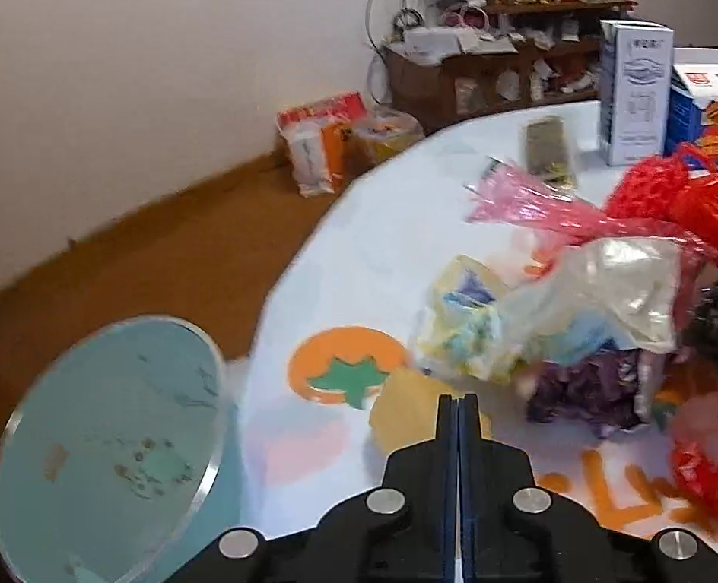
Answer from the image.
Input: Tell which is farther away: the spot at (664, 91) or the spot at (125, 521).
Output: The spot at (125, 521).
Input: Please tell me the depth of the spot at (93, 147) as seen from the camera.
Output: About 5.5 feet.
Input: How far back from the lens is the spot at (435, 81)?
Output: About 5.4 feet.
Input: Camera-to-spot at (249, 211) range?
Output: About 5.9 feet.
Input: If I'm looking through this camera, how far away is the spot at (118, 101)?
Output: About 5.3 feet.
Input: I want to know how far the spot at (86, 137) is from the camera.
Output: About 5.4 feet.
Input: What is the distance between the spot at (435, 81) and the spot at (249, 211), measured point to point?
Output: About 2.8 feet.
